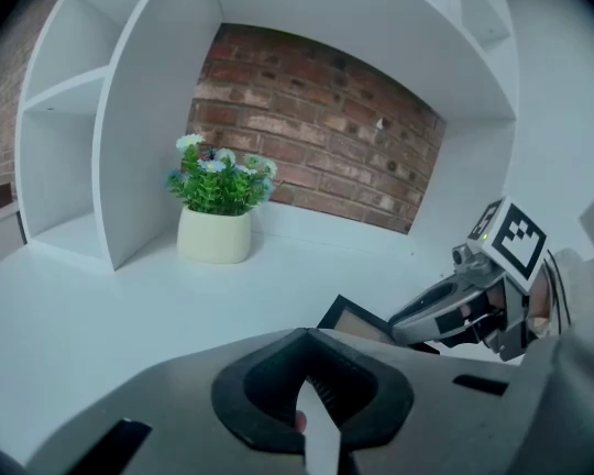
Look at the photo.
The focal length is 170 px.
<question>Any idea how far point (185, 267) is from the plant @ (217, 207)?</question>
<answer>4.0 inches</answer>
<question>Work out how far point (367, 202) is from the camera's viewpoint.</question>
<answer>20.3 inches</answer>
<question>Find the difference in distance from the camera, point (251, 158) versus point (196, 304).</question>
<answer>4.8 inches</answer>
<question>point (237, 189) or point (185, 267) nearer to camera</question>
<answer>point (185, 267)</answer>
